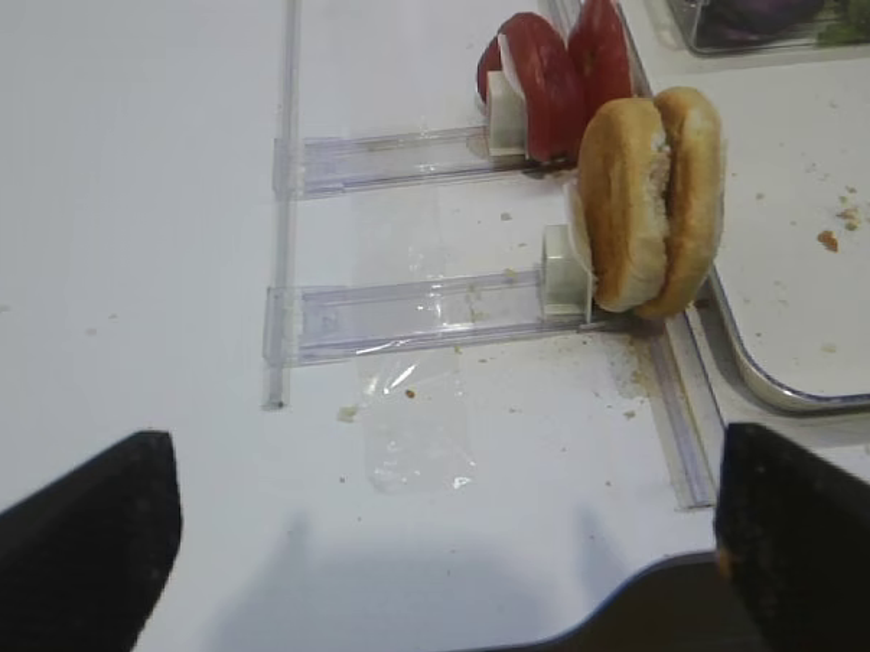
Q: Is a leftward sweep from the image centre the one that risks meeting the bun halves at (649, 201)?
A: no
Q: Turning the image 90 degrees counterclockwise, in which half would the bun halves at (649, 201) land, bottom or top?
A: top
